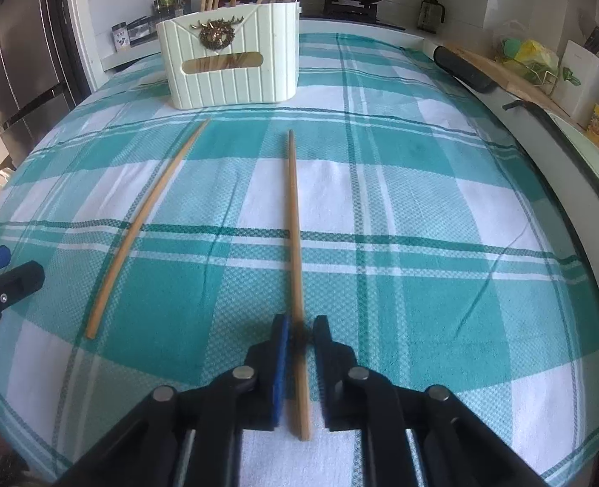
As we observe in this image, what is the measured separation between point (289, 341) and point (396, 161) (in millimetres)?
174

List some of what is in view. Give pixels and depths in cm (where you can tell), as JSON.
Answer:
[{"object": "cutting board", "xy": [489, 68]}, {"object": "cream utensil holder", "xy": [231, 72], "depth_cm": 24.0}, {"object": "fridge", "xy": [26, 64]}]

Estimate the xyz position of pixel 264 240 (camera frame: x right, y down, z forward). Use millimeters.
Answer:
(-22, -2, 160)

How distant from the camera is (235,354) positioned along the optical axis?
118 mm

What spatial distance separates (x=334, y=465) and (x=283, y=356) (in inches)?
2.48

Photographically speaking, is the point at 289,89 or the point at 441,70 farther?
the point at 441,70

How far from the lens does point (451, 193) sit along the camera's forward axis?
0.622ft

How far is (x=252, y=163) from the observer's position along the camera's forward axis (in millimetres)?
204

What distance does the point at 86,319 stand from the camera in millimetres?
122

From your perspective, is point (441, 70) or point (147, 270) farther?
point (441, 70)

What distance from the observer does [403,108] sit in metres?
0.28

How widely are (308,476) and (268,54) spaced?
1.107 ft

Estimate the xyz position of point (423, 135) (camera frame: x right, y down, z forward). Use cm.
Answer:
(13.3, -11.7, 24.2)

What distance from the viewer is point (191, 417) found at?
0.06m

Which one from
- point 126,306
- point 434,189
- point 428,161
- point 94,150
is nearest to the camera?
point 126,306

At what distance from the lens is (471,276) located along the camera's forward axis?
14.4 cm

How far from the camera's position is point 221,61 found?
0.23 metres

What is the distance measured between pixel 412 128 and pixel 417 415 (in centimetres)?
27.4
